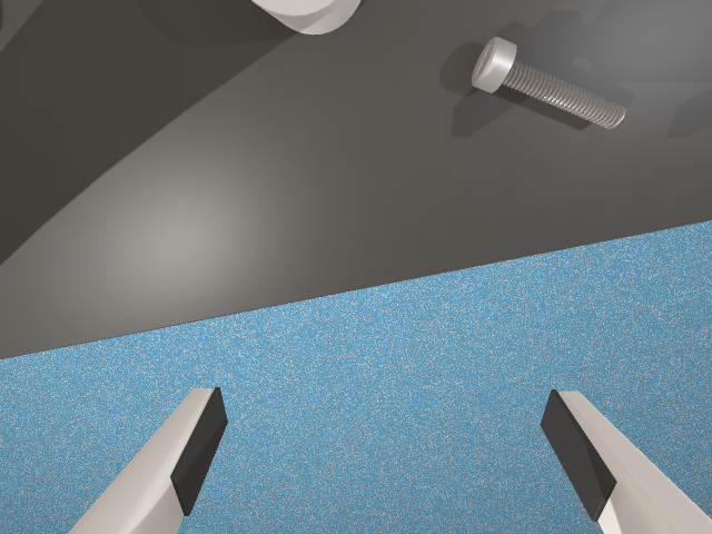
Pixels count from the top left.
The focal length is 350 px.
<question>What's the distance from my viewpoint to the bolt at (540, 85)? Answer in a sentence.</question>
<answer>From the lens, the bolt at (540, 85) is about 17.7cm away.</answer>
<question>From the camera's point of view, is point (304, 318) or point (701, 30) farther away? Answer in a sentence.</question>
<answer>Measured from the camera, the farther of point (701, 30) and point (304, 318) is point (304, 318).</answer>
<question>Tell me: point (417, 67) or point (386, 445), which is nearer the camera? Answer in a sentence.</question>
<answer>In the comparison between point (417, 67) and point (386, 445), the closer to the camera is point (417, 67).</answer>
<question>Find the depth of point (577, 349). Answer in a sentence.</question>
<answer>In this image, the depth of point (577, 349) is roughly 103.9cm.</answer>
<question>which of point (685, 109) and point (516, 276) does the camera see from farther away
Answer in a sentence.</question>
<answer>Of point (685, 109) and point (516, 276), the one with the larger depth is point (516, 276).</answer>
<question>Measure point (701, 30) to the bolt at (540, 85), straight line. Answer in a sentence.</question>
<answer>From point (701, 30) to the bolt at (540, 85) it is 8.7cm.</answer>
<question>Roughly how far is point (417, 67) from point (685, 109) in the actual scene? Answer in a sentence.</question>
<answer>Point (685, 109) lies at a distance from point (417, 67) of about 15.1cm.</answer>
